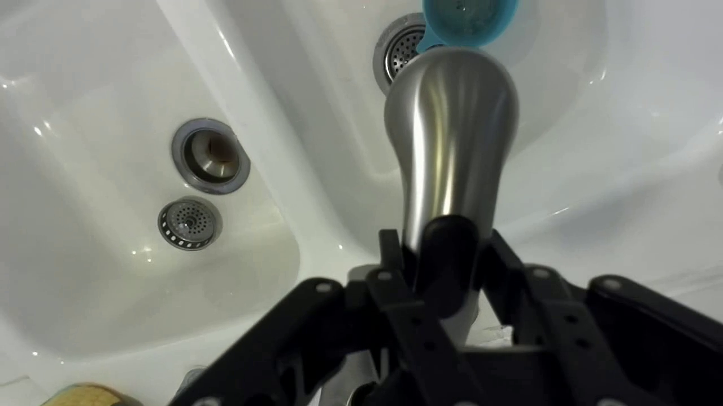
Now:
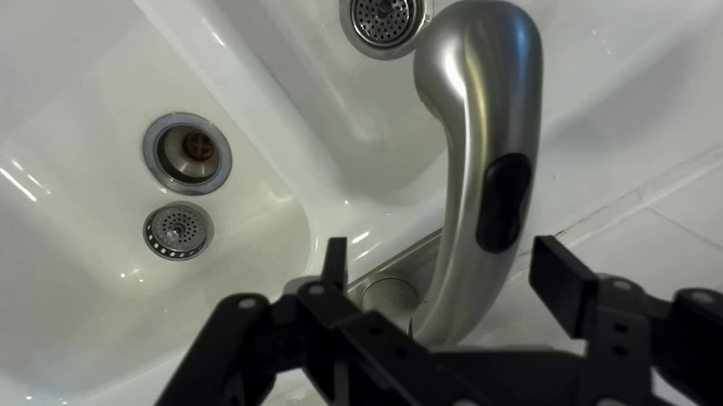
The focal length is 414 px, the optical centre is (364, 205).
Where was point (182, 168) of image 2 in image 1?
[205, 166]
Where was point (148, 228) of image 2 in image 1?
[163, 216]
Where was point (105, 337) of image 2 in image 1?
[107, 308]
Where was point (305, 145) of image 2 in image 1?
[310, 189]
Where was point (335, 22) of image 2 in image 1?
[368, 64]
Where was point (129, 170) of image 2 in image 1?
[156, 160]
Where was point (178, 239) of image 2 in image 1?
[188, 231]
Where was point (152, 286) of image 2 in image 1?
[157, 267]
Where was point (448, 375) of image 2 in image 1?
on the gripper
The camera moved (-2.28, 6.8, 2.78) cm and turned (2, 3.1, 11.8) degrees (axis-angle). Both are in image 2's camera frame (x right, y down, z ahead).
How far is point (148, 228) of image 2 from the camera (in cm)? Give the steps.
In image 1: (163, 216)
Lens distortion: small
Without the rotation = (163, 216) rotated by (-2, -3.1, -11.8) degrees = (142, 275)
Disparity in y = 275 - 228 = 47 px
Pixels from centre = 275 - 205 = 70 px
Depth = (focal length · move down - pixels from centre · move ahead) / disparity = (414 · 6.8 - 70 · 2.78) / 47 = (2815.2 - 194.6) / 47 = 2620.6 / 47 = 55.8 cm
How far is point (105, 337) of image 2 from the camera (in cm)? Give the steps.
In image 1: (107, 308)
Lens distortion: small
Without the rotation = (107, 308) rotated by (-2, -3.1, -11.8) degrees = (101, 383)
Disparity in y = 383 - 337 = 46 px
Pixels from centre = 383 - 205 = 178 px
Depth = (focal length · move down - pixels from centre · move ahead) / disparity = (414 · 6.8 - 178 · 2.78) / 46 = (2815.2 - 494.84) / 46 = 2320.36 / 46 = 50.4 cm
